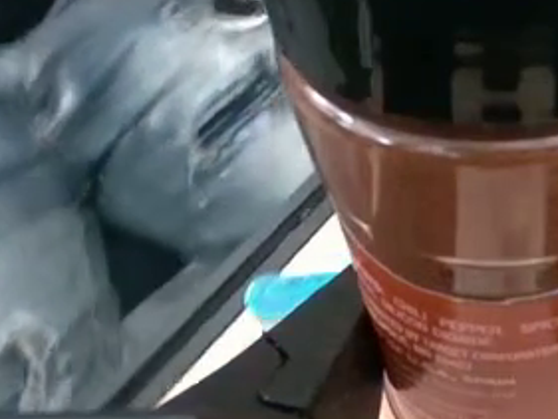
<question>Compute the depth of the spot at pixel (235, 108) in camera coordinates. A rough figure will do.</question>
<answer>598 mm</answer>
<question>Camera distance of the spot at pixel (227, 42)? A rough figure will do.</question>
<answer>622 mm</answer>
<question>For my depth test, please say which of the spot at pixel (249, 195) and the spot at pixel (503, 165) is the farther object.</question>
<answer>the spot at pixel (249, 195)</answer>
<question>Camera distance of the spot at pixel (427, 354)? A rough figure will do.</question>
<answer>74 mm</answer>
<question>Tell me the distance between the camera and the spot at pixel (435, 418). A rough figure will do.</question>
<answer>85 mm</answer>
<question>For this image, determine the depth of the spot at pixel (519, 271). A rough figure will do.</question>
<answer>58 mm</answer>
